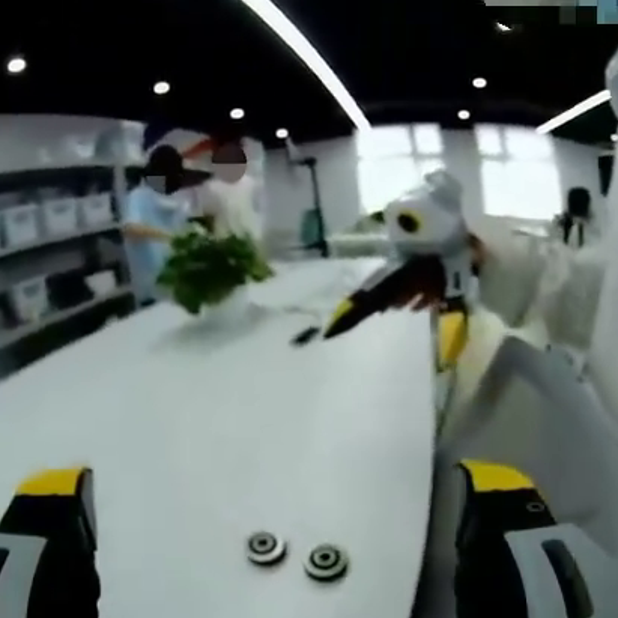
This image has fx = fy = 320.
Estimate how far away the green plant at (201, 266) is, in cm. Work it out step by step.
True size ~ 30.2 cm
Opposite edges: (161, 288), (250, 242)
Size in the image = sqrt((250 - 161)**2 + (288 - 242)**2) = 100 px
Distance = focal length * true size / size in the image = 320 * 30.2 / 100 = 96.6 cm
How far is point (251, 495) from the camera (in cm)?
36.8
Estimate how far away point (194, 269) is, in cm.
89.4
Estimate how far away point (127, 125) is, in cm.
228.8
